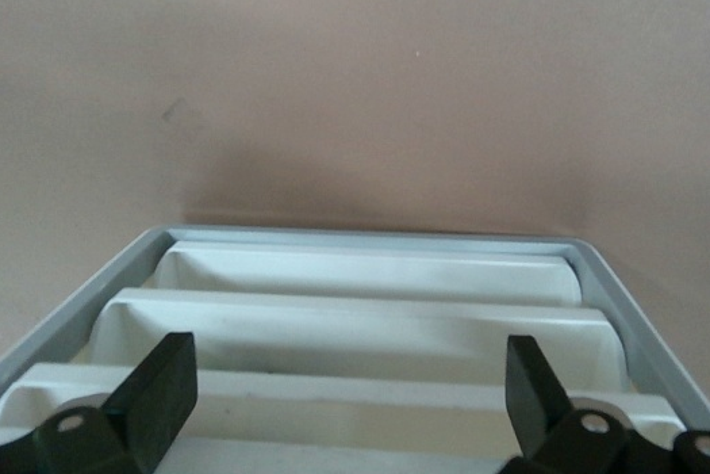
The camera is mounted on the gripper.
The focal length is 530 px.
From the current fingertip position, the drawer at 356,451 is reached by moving 0.1cm to the right, 3.3cm down and 0.5cm forward.
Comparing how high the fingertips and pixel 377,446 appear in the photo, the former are higher.
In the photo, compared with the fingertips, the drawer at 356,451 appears lower.
